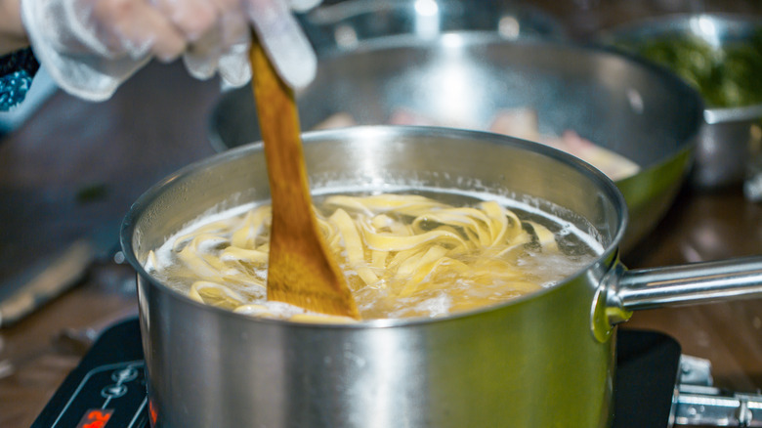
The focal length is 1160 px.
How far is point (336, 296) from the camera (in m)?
0.447
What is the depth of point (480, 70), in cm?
81.1
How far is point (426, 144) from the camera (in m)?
0.534
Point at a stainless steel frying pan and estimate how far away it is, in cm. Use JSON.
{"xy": [507, 83], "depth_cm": 81.3}
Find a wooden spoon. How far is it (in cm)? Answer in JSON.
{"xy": [293, 205], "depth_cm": 45.3}
